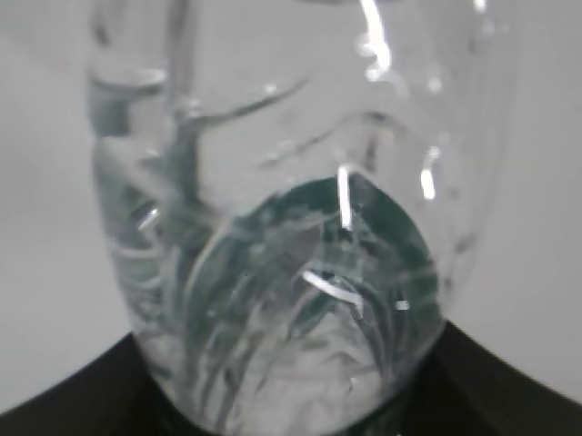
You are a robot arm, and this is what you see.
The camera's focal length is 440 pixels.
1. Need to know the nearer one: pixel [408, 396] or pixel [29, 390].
Pixel [408, 396]
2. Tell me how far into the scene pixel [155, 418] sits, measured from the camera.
7 centimetres
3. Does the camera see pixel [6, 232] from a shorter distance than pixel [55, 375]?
Yes
